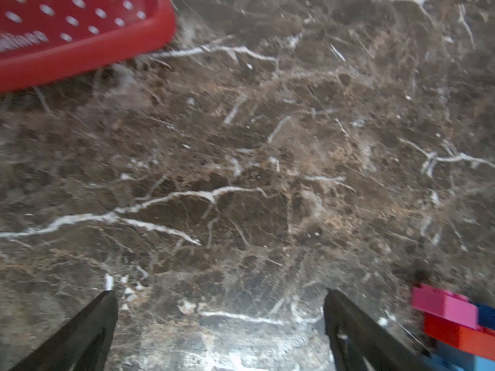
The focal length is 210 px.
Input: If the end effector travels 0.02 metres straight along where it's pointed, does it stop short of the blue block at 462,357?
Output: yes
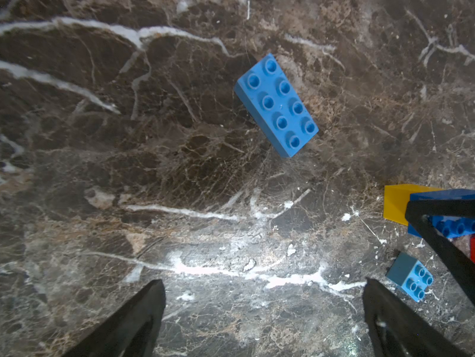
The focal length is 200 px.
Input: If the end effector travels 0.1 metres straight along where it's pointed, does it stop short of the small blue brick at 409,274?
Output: no
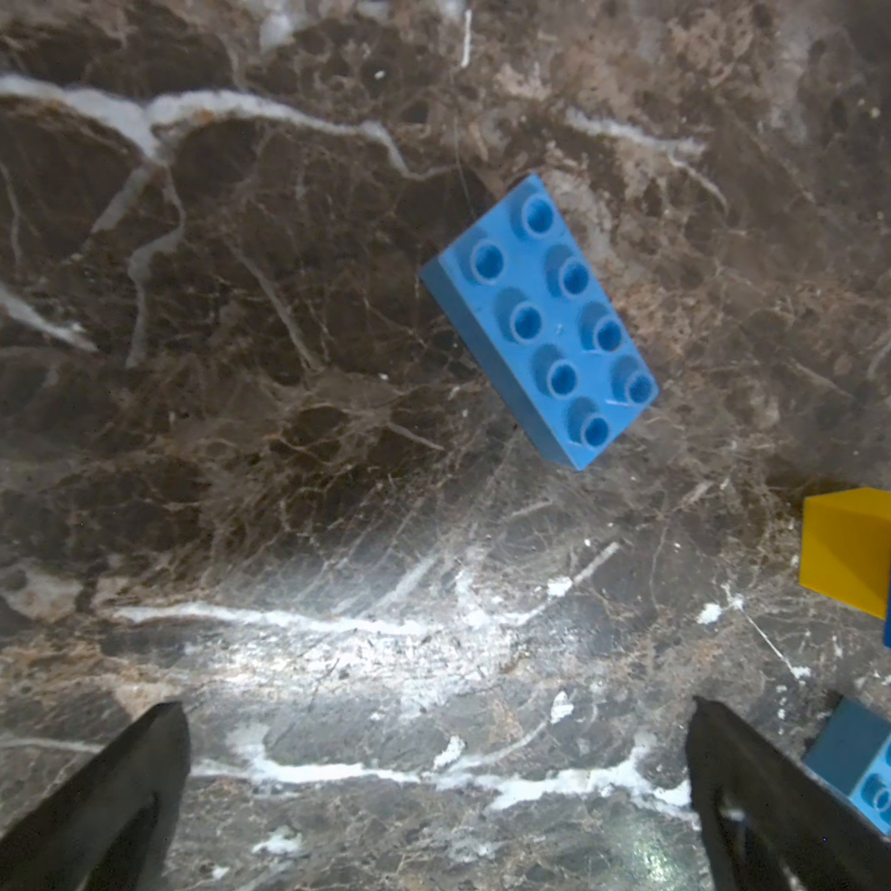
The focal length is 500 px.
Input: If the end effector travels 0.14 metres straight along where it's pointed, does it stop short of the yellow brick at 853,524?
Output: no
